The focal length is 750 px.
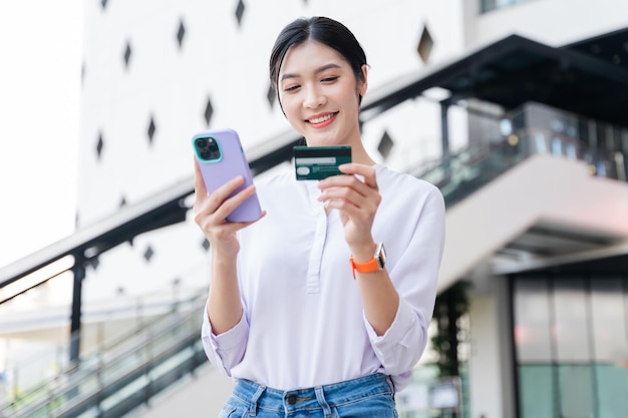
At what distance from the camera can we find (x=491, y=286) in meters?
14.2

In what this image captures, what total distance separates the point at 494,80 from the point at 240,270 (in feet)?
41.8

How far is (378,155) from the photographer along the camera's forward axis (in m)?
13.3

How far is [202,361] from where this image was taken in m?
6.47

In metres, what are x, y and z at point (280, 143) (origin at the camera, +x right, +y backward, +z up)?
(-0.21, -4.75, 0.41)

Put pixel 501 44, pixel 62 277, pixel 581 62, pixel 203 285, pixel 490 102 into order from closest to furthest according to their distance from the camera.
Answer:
pixel 62 277 → pixel 203 285 → pixel 501 44 → pixel 581 62 → pixel 490 102

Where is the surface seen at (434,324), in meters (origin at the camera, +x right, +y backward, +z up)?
(2.08, -12.83, -1.98)

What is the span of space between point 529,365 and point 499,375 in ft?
2.38

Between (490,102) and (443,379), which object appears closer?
(443,379)

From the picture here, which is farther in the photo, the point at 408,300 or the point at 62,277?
the point at 62,277

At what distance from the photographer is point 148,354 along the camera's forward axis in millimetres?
6156

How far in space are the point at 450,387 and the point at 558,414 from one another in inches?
216

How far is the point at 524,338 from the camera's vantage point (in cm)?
1418

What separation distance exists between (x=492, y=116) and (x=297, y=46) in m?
11.4

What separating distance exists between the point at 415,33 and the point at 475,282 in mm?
4785

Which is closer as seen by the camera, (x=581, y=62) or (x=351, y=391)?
(x=351, y=391)

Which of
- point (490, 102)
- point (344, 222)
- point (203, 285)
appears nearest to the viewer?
point (344, 222)

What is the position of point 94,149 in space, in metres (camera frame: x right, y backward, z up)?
(-5.61, -19.11, 1.52)

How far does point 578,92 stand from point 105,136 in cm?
1127

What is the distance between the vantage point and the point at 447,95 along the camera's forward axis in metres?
13.1

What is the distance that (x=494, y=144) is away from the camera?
35.3 feet

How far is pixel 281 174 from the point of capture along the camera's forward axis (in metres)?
1.58

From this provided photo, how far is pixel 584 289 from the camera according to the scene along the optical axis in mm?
14336
